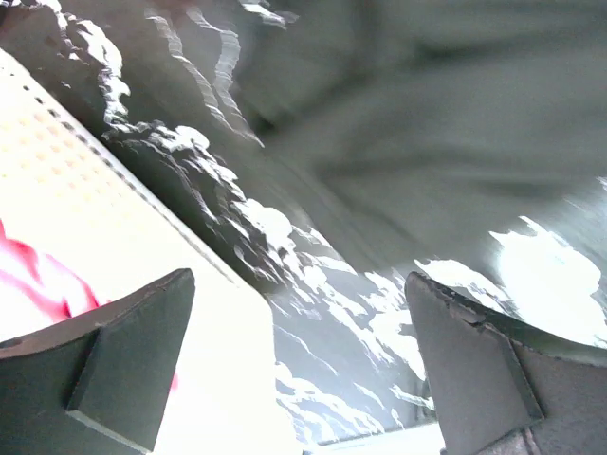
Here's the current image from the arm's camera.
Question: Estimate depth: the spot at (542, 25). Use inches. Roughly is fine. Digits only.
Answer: 7

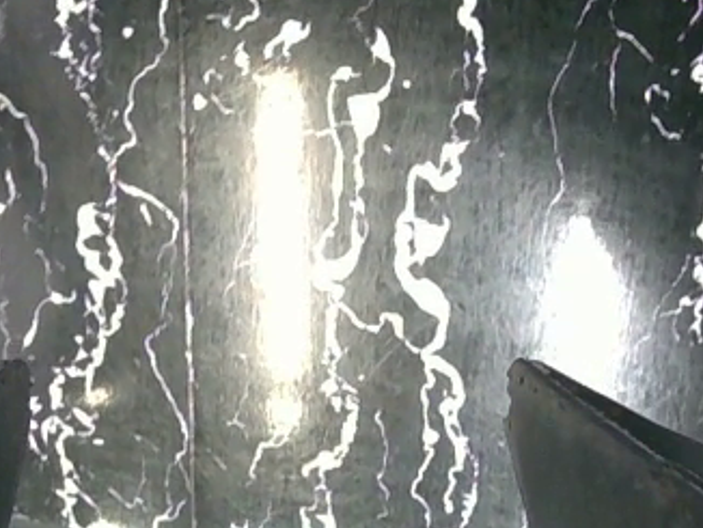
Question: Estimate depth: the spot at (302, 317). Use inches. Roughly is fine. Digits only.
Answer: 16

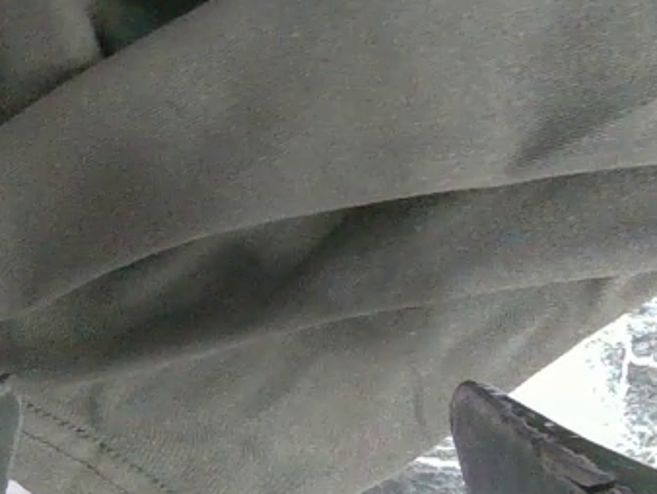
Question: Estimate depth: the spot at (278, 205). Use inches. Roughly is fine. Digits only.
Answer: 5

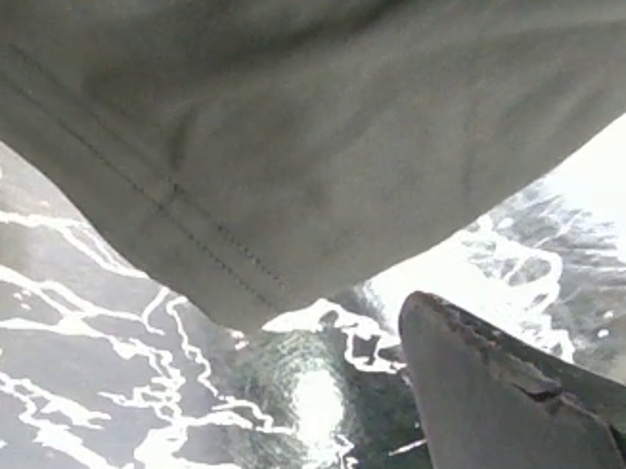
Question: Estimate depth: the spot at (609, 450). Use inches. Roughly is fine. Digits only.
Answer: 3

